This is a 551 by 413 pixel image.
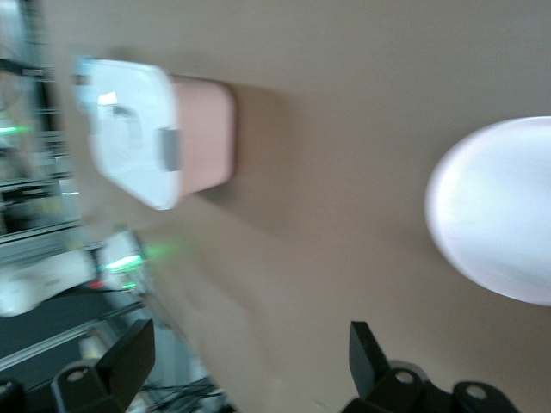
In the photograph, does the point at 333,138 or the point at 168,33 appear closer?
the point at 333,138

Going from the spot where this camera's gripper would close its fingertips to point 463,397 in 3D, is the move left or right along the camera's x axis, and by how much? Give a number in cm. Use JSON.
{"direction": "right", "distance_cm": 6.4}

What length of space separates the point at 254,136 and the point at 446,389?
19.10 inches

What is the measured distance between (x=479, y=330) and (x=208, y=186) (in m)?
0.471

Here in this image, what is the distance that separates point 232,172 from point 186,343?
0.660 metres

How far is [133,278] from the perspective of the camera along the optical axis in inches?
43.90

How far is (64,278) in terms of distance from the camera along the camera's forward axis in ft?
3.197

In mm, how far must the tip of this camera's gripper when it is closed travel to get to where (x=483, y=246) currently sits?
312

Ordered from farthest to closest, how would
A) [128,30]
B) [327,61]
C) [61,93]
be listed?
[61,93] > [128,30] > [327,61]

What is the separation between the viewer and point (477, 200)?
0.361 metres

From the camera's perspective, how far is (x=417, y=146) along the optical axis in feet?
1.307

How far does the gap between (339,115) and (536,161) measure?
0.774ft

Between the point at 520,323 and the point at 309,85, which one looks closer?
the point at 520,323

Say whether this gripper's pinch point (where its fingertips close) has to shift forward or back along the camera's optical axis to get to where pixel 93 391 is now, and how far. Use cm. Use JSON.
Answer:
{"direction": "back", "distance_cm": 6.5}

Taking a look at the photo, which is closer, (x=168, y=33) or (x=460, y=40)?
(x=460, y=40)

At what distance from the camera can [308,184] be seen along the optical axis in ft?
1.757

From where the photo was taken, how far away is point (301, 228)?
0.569 meters

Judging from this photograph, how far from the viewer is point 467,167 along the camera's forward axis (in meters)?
0.357

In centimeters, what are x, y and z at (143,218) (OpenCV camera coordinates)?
(-43.1, 3.3, 106.6)

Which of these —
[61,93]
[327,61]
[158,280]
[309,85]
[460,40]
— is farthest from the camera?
[61,93]

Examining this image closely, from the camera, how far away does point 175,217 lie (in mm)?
901

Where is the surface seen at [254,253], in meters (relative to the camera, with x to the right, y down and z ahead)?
(-0.048, 0.093, 0.681)

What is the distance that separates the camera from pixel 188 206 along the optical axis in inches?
32.94

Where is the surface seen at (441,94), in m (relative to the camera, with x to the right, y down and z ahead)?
(0.181, -0.126, 0.367)

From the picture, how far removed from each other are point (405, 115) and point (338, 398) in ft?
1.638

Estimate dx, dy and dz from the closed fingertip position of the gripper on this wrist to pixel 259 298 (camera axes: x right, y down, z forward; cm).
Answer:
(-2.8, 13.3, 54.2)

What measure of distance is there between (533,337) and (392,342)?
0.588 feet
